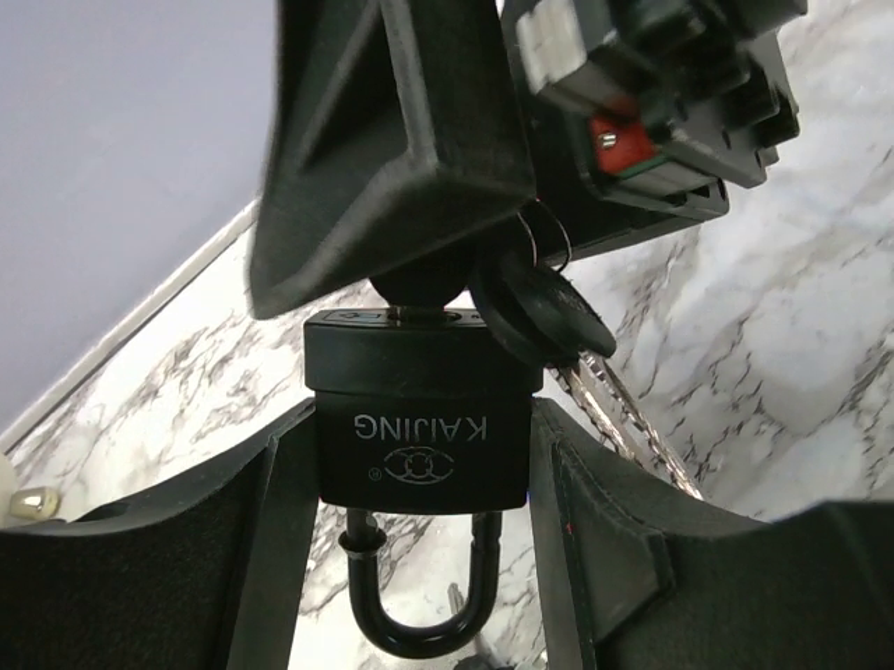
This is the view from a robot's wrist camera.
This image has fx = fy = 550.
(1) The black padlock at x=423, y=401: how wide? (in metres) Format: JSON
Solution: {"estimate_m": 0.050}
(2) What's the distance from my viewpoint to the black padlock at x=423, y=401? (in metres) Format: JSON
Solution: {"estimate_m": 0.123}
